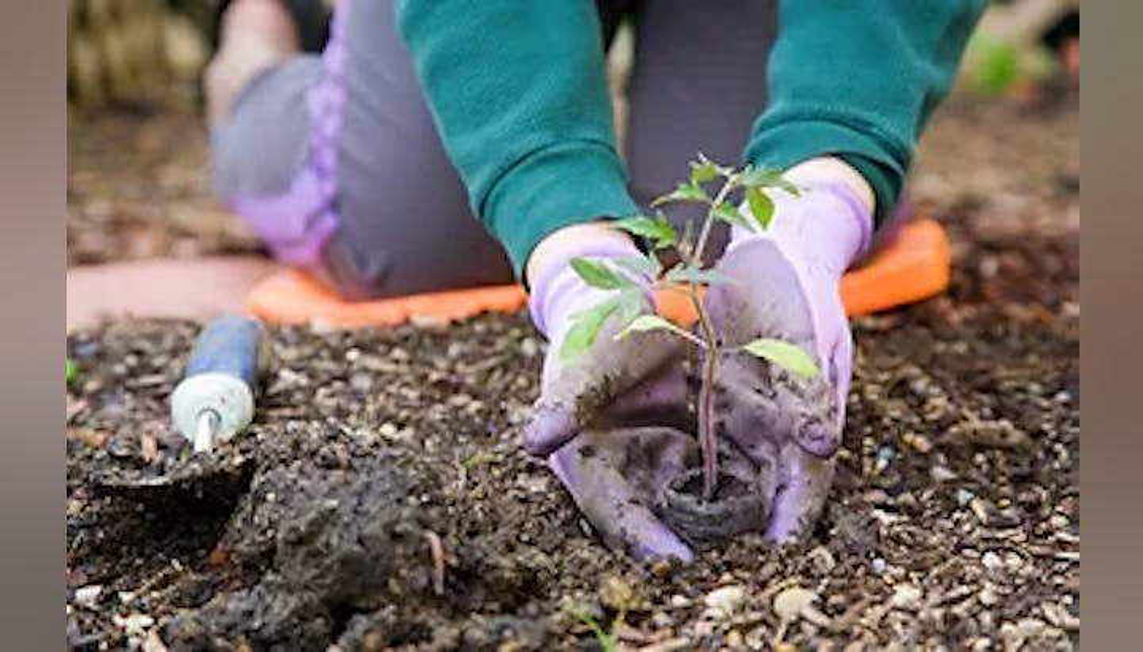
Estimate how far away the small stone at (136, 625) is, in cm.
100.9
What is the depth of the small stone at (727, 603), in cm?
97.7
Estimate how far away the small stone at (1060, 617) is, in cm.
98.2
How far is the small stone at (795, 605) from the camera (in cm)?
97.4
